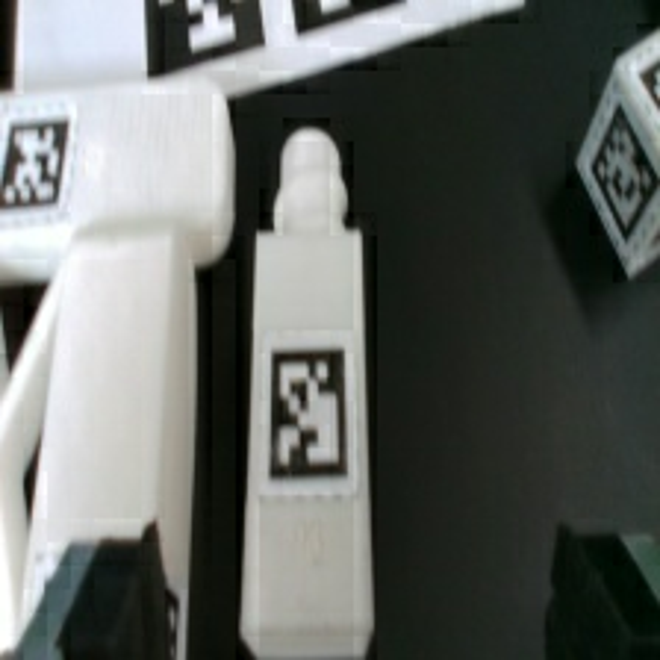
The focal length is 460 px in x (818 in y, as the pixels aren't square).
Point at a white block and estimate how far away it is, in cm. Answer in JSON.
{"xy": [307, 587], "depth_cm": 11.1}
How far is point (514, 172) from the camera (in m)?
0.18
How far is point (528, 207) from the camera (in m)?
0.18
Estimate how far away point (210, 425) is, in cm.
15.5
